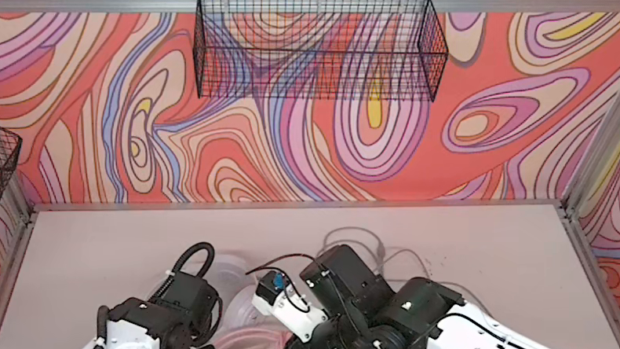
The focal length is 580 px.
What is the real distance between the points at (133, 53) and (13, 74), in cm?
22.2
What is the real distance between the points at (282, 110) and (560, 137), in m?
0.58
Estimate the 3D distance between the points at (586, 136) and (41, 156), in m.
1.11
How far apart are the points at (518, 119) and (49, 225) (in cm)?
100.2
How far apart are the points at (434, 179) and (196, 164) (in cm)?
51.3
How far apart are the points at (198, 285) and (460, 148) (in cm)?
72.6
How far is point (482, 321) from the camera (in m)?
0.54
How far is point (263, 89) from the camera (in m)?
1.08
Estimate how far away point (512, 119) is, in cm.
114.4
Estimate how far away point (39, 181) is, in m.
1.22
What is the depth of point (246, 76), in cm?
105.8
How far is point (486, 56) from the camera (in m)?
1.04
